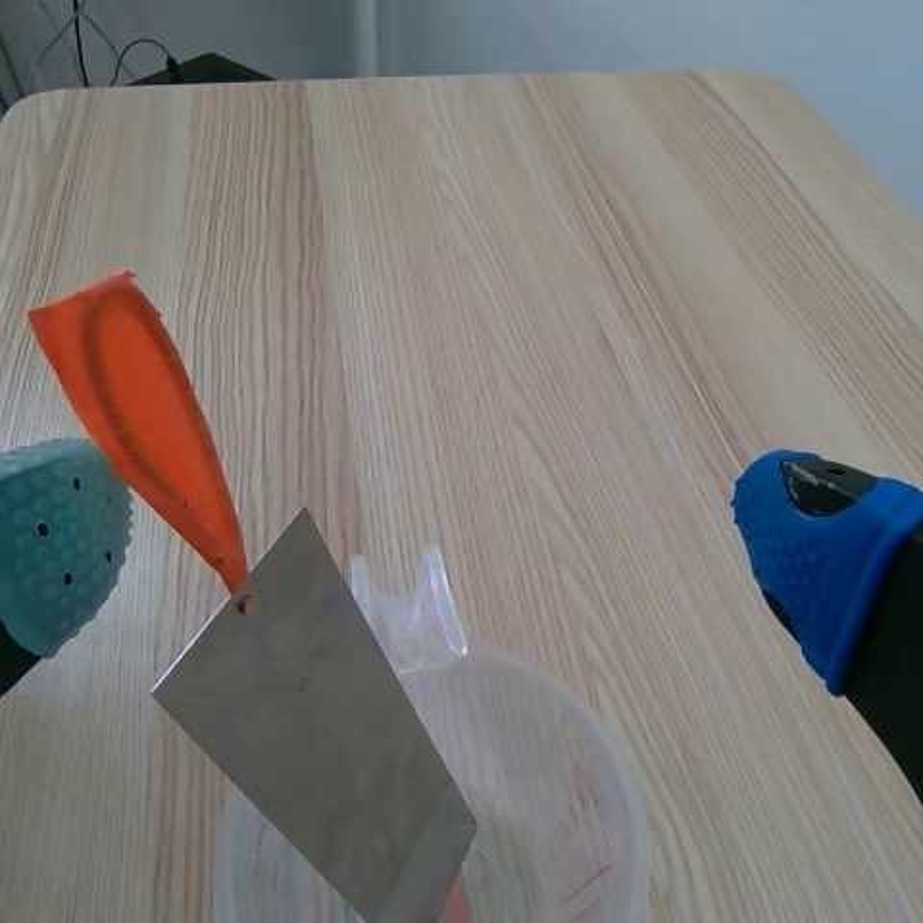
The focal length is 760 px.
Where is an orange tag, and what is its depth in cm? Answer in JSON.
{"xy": [137, 412], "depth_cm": 9.8}
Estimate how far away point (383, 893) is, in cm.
18.9
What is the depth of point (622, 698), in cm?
27.6
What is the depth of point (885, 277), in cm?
45.6
